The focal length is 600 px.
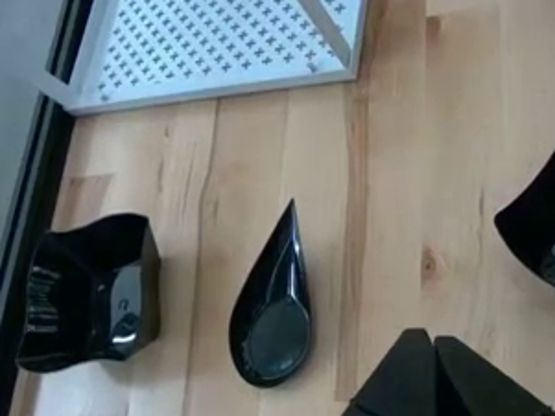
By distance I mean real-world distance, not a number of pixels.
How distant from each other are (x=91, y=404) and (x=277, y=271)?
0.490ft

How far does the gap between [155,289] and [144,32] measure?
0.686ft

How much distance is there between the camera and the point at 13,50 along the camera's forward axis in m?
0.436

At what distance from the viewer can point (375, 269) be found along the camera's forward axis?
30.9cm

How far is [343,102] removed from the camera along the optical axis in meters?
0.360

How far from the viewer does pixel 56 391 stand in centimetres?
39.2

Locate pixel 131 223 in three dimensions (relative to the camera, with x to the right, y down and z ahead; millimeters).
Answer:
(-82, 10, 365)

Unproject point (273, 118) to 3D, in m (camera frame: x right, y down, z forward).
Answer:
(0.000, -0.055, 0.383)

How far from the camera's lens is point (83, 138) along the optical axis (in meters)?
0.468

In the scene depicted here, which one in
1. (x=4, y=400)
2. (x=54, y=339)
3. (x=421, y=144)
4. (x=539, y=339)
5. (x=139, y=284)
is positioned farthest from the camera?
(x=4, y=400)

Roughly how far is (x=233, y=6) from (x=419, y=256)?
0.239 meters

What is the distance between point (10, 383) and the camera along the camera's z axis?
409 mm

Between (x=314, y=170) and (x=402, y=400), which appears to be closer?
(x=402, y=400)

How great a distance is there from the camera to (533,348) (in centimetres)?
25.2

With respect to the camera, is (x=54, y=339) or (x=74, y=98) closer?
(x=54, y=339)

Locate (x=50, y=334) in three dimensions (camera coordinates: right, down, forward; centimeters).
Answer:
(-13.2, 7.6, 37.8)

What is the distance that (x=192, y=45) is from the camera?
0.444m

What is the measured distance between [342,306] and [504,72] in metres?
0.153

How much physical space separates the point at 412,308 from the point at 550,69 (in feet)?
0.476

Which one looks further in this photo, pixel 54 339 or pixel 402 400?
pixel 54 339

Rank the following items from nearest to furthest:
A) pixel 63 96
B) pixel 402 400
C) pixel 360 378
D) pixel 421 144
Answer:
pixel 402 400 → pixel 360 378 → pixel 421 144 → pixel 63 96

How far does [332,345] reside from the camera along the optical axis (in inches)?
12.03

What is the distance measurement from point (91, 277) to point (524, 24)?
0.976ft
